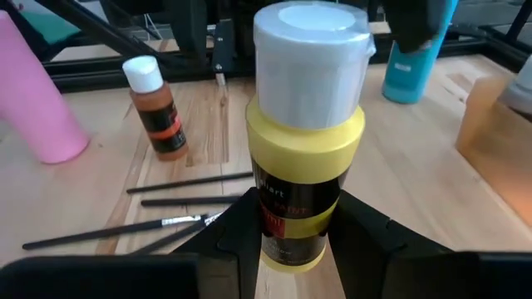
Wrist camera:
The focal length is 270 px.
Q1. Does the pink bottle at pixel column 36, row 112 miss out on being the less distant of it and the yellow bottle at pixel column 305, row 115 from the lens?
A1. yes

Q2. From the viewpoint of someone standing in front of the camera but facing away from the lens, on which side, right or left, does the small brown paint bottle at pixel column 150, row 92 sit relative to the pink bottle at pixel column 36, row 112?
A2. right

Q3. To get the yellow bottle at pixel column 305, row 115 sharp after focusing on the pink bottle at pixel column 36, row 112, would the focus have to move closer in?
A3. yes

Q4. Suppose the frame were flipped horizontally; would the small brown paint bottle at pixel column 150, row 92 then be leftward of the yellow bottle at pixel column 305, row 115?
A4. no

Q5. Starting at the pink bottle at pixel column 36, row 112 in the picture, which direction, right or left, leads horizontally to the yellow bottle at pixel column 305, row 115?
A5. right

